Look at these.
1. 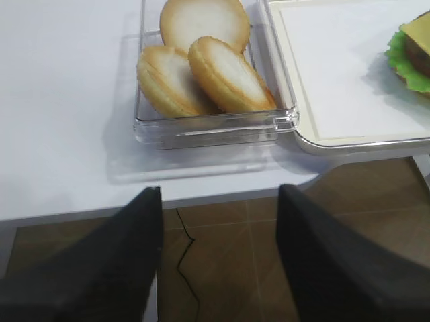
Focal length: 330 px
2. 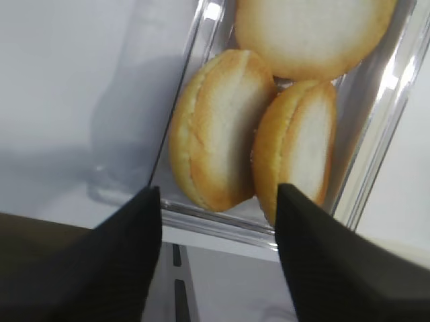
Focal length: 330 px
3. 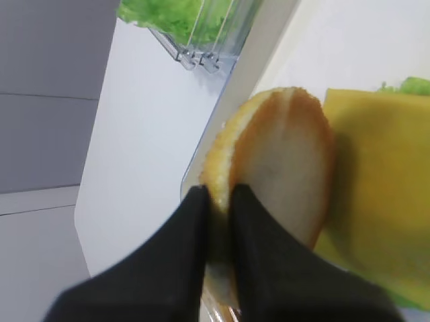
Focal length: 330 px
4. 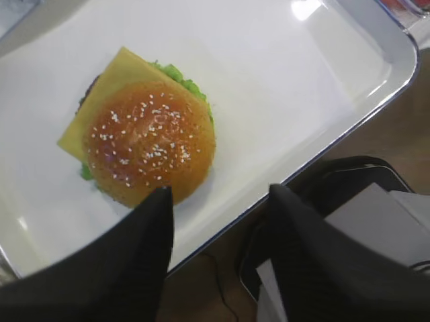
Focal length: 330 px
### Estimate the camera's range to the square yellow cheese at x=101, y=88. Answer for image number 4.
The square yellow cheese at x=101, y=88 lies at roughly 246 mm from the camera.

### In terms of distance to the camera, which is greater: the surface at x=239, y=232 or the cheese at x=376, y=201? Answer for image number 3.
Between the cheese at x=376, y=201 and the surface at x=239, y=232, the one that lies farther from the camera is the cheese at x=376, y=201.

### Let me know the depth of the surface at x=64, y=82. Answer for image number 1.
Seen from the camera, the surface at x=64, y=82 lies at a depth of 359 mm.

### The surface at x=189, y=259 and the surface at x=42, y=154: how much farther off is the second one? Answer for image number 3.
The depth of the surface at x=42, y=154 exceeds that of the surface at x=189, y=259 by 926 mm.

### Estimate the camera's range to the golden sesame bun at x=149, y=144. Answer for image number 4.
The golden sesame bun at x=149, y=144 lies at roughly 214 mm from the camera.

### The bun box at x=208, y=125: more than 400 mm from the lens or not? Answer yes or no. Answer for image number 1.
no

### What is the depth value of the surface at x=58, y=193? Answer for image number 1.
From the look of it, the surface at x=58, y=193 is 284 mm from the camera.

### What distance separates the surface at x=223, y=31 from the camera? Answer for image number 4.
Seen from the camera, the surface at x=223, y=31 lies at a depth of 287 mm.

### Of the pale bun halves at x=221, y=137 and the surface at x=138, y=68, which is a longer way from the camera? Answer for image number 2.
Between the pale bun halves at x=221, y=137 and the surface at x=138, y=68, the object deeper in the scene is the surface at x=138, y=68.

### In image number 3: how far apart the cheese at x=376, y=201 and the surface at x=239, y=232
The segment joining the cheese at x=376, y=201 and the surface at x=239, y=232 has a length of 94 mm.

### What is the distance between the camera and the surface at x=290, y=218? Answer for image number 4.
The surface at x=290, y=218 lies at roughly 91 mm from the camera.

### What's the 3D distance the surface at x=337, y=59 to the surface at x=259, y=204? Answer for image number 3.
The vector from the surface at x=337, y=59 to the surface at x=259, y=204 has a length of 164 mm.

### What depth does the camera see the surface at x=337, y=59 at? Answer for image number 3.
Along the camera's viewing axis, the surface at x=337, y=59 is 226 mm out.

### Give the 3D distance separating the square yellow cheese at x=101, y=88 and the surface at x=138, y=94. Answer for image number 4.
Measured point to point, the square yellow cheese at x=101, y=88 and the surface at x=138, y=94 are 41 mm apart.

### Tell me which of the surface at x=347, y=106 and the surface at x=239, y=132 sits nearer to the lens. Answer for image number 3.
Looking at the surface at x=347, y=106 and the surface at x=239, y=132, the camera sits closer to the surface at x=239, y=132.

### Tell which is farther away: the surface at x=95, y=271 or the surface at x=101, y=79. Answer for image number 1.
Seen from the camera, of the surface at x=95, y=271 and the surface at x=101, y=79 the further one is the surface at x=101, y=79.

